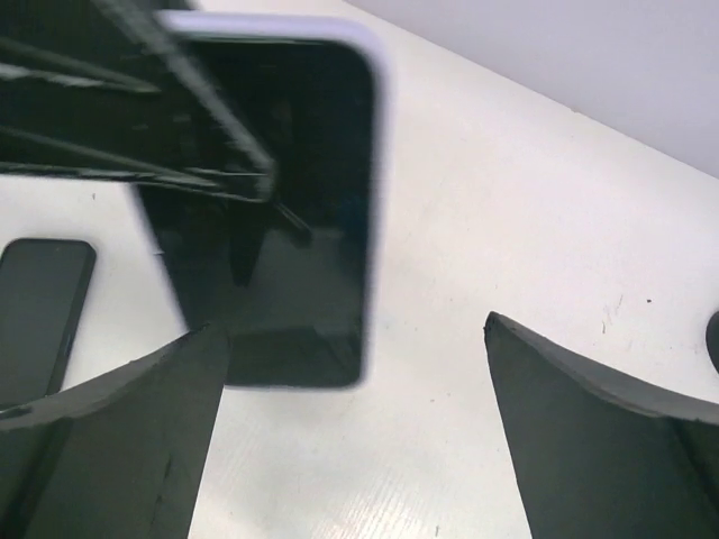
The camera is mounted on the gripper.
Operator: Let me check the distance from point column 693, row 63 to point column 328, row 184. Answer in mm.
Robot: 557mm
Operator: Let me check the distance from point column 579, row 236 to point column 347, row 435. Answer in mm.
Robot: 336mm
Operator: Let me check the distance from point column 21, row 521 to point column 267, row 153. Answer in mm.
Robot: 94mm
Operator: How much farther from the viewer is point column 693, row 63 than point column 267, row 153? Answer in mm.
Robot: 360mm
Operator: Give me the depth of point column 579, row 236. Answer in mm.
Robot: 492mm
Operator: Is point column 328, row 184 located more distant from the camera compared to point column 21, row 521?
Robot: Yep
